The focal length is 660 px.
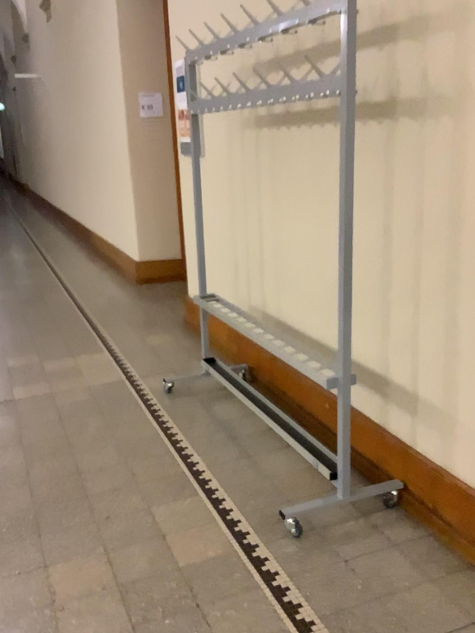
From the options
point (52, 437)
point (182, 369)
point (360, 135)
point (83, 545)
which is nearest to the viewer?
point (83, 545)

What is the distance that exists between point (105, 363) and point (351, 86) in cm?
250

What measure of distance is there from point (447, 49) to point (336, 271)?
760mm

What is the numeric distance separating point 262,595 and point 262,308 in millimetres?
1829

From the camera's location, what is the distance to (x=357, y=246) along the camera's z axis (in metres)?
2.57

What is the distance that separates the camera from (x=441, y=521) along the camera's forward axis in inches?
88.6

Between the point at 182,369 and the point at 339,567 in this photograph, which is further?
the point at 182,369

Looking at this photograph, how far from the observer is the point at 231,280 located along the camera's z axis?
159 inches

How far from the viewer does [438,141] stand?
206cm

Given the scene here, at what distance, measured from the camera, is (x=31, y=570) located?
7.10 ft

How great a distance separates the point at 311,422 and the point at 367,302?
74 centimetres

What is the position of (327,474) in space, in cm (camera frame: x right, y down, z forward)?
(35, 62, 257)

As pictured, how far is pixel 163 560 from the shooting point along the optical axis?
7.17 ft

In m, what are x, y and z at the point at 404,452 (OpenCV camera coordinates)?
(0.62, 0.51, 2.44)

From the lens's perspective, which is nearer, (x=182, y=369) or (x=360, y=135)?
(x=360, y=135)

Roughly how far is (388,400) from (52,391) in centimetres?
197

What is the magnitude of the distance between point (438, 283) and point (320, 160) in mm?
914

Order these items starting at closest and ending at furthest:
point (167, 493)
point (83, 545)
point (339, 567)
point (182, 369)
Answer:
point (339, 567) → point (83, 545) → point (167, 493) → point (182, 369)

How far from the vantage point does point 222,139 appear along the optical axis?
12.7ft

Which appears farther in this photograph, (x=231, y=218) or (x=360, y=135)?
(x=231, y=218)

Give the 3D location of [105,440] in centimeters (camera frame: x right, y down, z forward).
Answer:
(-61, 57, 307)

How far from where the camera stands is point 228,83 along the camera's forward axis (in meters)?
3.03

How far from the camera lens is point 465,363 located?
6.84ft
